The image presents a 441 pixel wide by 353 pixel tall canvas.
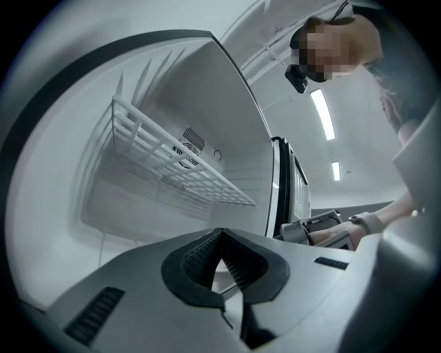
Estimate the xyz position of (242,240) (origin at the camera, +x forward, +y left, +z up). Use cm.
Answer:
(7.8, -1.8, -5.3)

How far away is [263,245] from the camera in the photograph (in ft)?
0.22

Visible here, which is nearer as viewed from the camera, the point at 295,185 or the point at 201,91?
the point at 201,91

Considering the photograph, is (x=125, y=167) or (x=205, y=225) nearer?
(x=125, y=167)

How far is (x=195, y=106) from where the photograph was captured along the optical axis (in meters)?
0.29

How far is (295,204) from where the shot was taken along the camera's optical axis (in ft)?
0.90

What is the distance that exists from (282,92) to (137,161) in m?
2.82

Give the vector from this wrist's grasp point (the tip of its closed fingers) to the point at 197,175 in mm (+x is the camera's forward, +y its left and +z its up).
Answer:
(78, 50, 57)

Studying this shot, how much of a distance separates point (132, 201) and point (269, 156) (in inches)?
16.76

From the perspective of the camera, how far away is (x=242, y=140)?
38.5 cm

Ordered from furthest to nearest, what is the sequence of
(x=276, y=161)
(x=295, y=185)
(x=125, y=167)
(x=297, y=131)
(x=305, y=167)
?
(x=305, y=167) → (x=297, y=131) → (x=276, y=161) → (x=295, y=185) → (x=125, y=167)

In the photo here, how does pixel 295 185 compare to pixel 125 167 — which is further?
pixel 295 185

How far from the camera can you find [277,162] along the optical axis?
1.112 feet

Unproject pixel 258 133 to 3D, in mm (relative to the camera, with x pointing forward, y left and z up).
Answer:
(336, -135, 155)

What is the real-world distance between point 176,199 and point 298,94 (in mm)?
2971

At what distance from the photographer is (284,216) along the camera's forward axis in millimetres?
249

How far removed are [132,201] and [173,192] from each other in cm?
11.1

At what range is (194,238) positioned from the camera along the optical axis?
81 mm

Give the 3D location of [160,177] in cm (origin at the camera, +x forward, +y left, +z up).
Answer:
(25.4, 15.9, 0.2)

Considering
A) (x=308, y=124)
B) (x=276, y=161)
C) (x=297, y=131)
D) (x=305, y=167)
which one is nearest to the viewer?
(x=276, y=161)

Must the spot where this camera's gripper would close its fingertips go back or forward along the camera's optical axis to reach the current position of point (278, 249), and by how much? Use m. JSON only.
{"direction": "back", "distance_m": 0.051}

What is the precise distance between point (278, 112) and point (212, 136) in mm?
2731

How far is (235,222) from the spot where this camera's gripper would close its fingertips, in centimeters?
22.1

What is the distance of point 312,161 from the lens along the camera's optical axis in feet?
9.80

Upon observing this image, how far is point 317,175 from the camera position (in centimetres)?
345.5

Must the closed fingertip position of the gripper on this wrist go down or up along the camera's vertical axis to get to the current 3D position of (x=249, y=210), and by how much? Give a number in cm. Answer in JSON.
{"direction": "down", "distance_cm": 4.7}

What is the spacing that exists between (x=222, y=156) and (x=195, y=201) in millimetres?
232
